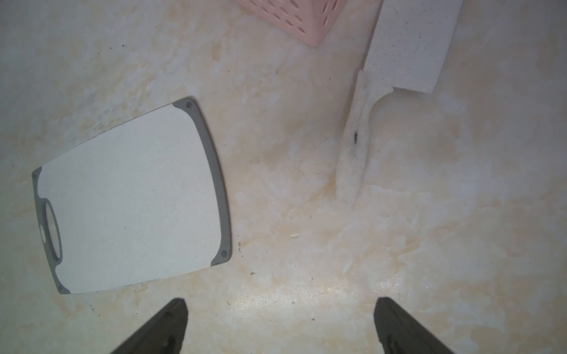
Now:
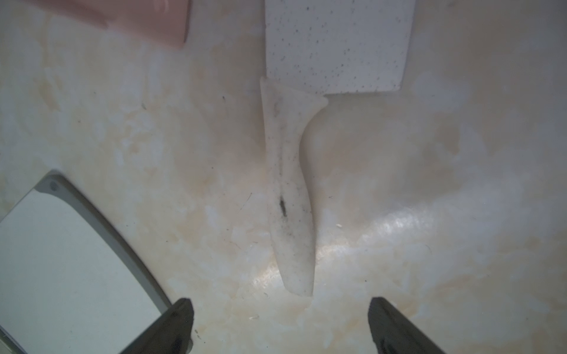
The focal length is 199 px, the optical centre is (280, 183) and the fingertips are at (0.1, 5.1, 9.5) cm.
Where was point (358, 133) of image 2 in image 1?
[404, 114]
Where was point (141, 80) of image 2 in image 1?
[282, 58]
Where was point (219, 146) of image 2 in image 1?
[316, 105]
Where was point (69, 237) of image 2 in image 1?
[175, 144]
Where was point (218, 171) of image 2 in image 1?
[309, 120]
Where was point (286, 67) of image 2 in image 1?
[375, 68]
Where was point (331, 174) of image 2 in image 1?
[382, 136]
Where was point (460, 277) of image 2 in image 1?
[451, 222]
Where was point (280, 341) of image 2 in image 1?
[308, 262]
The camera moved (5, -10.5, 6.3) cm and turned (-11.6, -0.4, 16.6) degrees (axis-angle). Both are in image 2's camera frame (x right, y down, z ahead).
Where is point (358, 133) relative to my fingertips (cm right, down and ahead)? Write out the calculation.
Same point in image 1: (404, 114)
Lens distortion: small
With the camera's turn undone = (404, 114) rotated by (11.6, 0.4, -16.6) degrees = (387, 26)
Parallax in y = 26 - 133 = -107 px
Pixels from centre = 26 - 183 = -157 px
Depth = (focal length · move down - pixels from centre · move ahead) / parallax = (199 · (-10.5) - (-157) · 6.3) / (-107) = (-2089.5 - (-989.1)) / (-107) = -1100.4 / (-107) = 10.3 cm
Right of the camera ≈ 4.0 cm
Down from the camera ≈ -2.4 cm
From the fingertips = (right, down, depth) - fingertips = (4.0, -2.4, 10.3) - (0.1, 5.1, 9.5) = (3.9, -7.5, 0.8) cm
Between the fingers? no
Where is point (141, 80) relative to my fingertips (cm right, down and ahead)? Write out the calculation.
Same point in image 1: (282, 58)
Lens distortion: small
With the camera's turn undone = (282, 58) rotated by (11.6, 0.4, -16.6) degrees = (236, -1)
Parallax in x = 236 - 141 = 95 px
Pixels from centre = 236 - 280 = -44 px
Depth = (focal length · move right - pixels from centre · move ahead) / parallax = (199 · 5 - (-44) · 6.3) / 95 = (995 - (-277.2)) / 95 = 1272.2 / 95 = 13.4 cm
Right of the camera ≈ -9.4 cm
Down from the camera ≈ -6.5 cm
From the fingertips = (right, down, depth) - fingertips = (-9.4, -6.5, 13.4) - (0.1, 5.1, 9.5) = (-9.5, -11.6, 3.9) cm
Between the fingers? no
